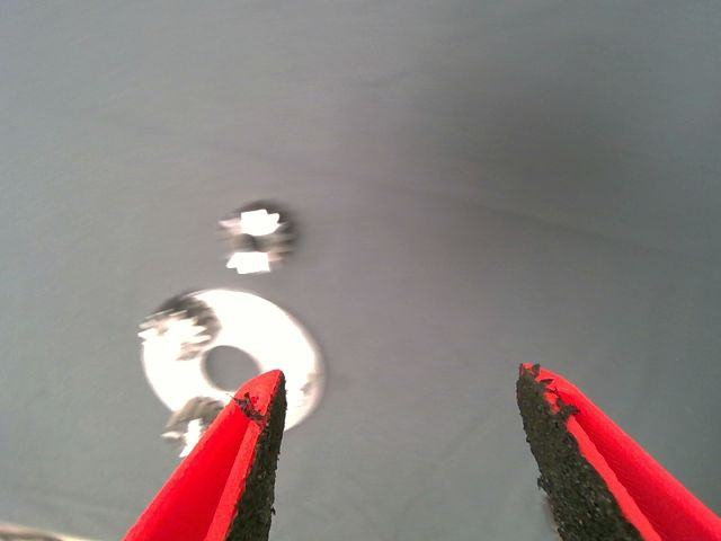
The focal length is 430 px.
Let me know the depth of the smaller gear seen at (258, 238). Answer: 29 cm
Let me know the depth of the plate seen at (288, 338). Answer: 32 cm
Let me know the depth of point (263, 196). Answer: 28 cm
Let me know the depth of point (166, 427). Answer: 36 cm
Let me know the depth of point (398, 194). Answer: 27 cm
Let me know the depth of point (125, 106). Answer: 26 cm
